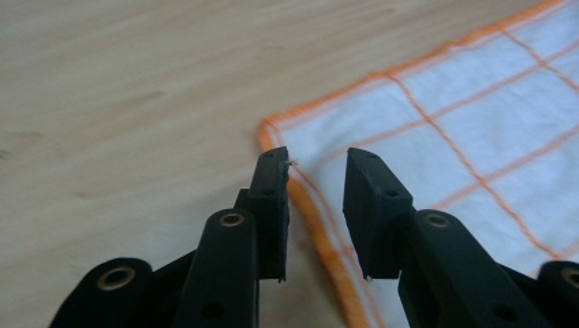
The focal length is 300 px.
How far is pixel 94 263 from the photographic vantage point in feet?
0.446

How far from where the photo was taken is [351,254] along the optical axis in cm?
13.4

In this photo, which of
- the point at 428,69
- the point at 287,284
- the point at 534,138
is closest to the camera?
the point at 287,284

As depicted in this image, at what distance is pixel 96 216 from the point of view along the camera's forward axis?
147 millimetres

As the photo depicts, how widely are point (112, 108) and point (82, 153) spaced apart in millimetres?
33

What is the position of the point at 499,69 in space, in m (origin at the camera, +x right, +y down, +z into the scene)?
(0.135, -0.061, 0.189)

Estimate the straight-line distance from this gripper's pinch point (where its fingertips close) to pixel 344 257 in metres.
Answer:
0.043

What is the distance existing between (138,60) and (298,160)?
0.134 m

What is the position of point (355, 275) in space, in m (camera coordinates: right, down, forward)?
(0.029, 0.049, 0.130)

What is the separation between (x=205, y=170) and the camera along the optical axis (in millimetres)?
158

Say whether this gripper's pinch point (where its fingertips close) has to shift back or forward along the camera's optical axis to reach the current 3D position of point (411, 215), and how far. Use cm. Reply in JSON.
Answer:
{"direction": "back", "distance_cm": 4.0}

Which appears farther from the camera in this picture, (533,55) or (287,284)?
(533,55)

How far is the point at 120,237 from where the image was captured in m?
0.142

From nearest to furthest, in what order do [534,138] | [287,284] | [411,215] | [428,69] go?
[411,215]
[287,284]
[534,138]
[428,69]

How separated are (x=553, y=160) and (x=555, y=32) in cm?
11.1

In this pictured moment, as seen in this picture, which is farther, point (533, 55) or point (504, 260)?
point (533, 55)

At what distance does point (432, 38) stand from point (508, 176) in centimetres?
10.8

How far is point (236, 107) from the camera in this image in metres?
0.178

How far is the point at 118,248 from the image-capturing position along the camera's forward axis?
139 millimetres

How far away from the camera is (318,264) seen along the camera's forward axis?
0.438ft

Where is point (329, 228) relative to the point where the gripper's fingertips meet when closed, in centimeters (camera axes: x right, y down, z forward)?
(0.9, 2.3, 2.7)

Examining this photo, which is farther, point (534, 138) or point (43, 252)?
point (534, 138)

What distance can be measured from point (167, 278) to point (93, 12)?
0.250m

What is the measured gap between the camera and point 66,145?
16.8cm

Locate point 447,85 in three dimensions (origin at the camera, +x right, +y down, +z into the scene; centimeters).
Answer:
(9.8, -4.9, 18.3)

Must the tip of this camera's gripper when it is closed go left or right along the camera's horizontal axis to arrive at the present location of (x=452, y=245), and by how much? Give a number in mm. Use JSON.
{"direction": "right", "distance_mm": 24}

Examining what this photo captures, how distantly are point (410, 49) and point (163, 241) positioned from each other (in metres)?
0.191
